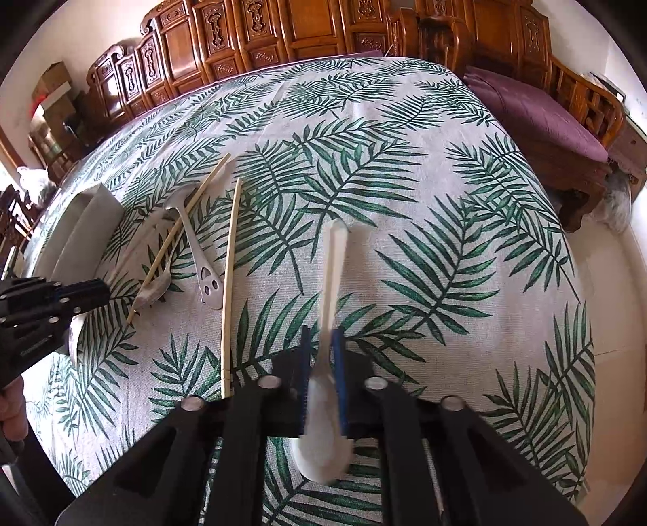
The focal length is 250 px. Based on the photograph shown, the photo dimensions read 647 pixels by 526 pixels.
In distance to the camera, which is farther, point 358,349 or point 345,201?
point 345,201

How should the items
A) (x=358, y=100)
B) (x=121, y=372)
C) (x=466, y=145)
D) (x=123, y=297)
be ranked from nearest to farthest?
(x=121, y=372) < (x=123, y=297) < (x=466, y=145) < (x=358, y=100)

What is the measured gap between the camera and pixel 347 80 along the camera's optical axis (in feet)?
1.023

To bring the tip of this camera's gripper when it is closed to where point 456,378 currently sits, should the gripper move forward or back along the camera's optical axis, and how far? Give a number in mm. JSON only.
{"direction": "back", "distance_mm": 19}

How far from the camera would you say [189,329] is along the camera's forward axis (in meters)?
0.148

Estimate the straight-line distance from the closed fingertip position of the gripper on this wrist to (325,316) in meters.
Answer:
0.014

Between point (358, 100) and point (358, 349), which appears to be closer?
point (358, 349)

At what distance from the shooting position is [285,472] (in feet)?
0.326

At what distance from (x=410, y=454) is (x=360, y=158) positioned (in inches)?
8.37

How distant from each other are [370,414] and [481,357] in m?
0.084

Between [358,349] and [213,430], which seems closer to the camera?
[213,430]

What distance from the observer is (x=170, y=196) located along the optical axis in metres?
0.221

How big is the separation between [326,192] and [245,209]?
0.067 metres

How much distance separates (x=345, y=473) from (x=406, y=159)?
0.232 m

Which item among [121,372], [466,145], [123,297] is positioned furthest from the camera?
[466,145]

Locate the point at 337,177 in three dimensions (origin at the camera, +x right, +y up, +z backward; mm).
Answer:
(13, 77, -192)

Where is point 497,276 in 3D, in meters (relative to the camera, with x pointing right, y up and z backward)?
(0.113, -0.002, -0.131)

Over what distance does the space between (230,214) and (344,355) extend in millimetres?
151

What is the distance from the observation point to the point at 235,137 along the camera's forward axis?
0.853ft

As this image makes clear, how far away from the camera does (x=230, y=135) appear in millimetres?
267

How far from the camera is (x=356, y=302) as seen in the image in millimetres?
140

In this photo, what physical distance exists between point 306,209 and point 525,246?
6.63 inches

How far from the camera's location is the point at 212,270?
166mm

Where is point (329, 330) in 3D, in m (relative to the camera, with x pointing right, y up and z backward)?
(0.004, -0.030, -0.127)

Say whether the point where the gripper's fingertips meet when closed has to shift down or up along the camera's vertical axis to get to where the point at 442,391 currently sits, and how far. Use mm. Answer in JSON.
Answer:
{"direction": "down", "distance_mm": 25}

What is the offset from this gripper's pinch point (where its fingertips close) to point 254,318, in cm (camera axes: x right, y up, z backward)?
(-4.2, 0.9, -1.6)

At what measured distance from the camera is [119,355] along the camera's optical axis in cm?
14.6
